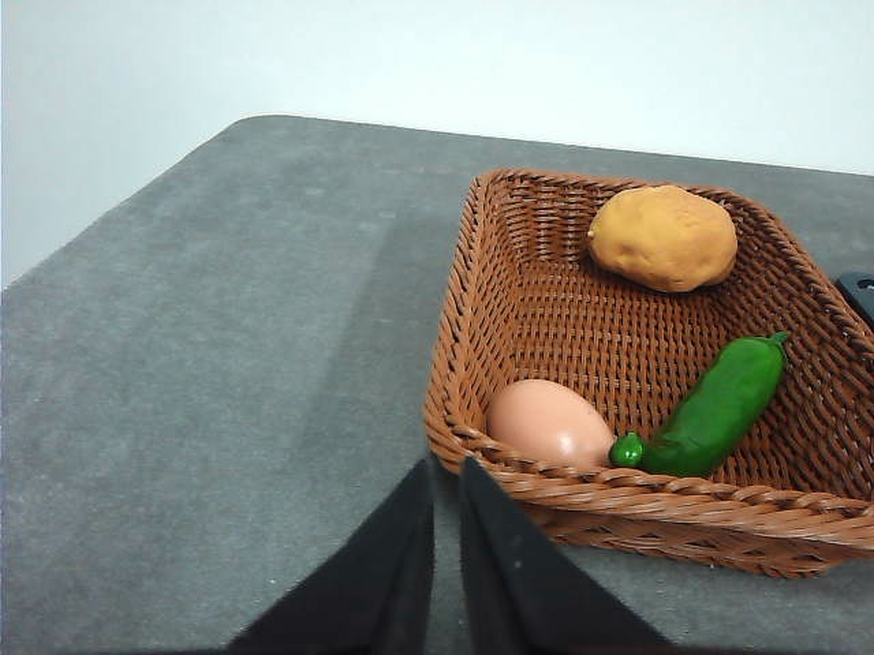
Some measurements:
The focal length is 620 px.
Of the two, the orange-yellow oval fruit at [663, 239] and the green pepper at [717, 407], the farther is the orange-yellow oval fruit.
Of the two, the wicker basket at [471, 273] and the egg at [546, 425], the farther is the wicker basket.
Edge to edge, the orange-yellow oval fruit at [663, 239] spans 6.2 centimeters.
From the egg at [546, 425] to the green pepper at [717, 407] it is 8.4 centimeters.
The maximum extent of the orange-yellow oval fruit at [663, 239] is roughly 9.0 centimeters.
